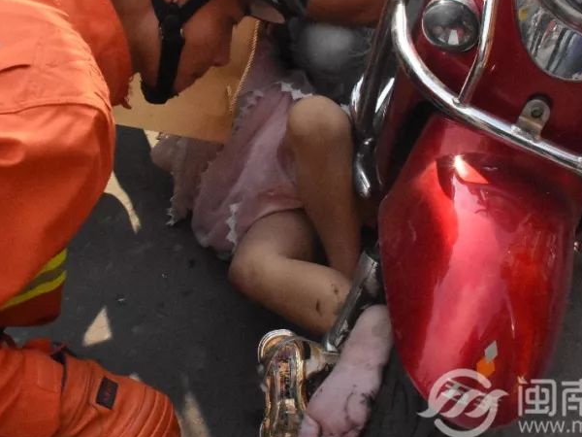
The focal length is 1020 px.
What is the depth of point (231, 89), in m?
1.730
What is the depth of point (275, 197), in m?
1.683
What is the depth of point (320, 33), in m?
1.781
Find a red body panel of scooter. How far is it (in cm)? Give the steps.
Position in the image: (477, 258)
Endpoints: (475, 131), (477, 420)
Span in pixels = √((477 - 475)² + (420 - 131)²) = 289 px
Actual span ≈ 30.6 cm
Distance = focal length × actual span / span in pixels = 1020 × 30.6 / 289 = 108.0 cm
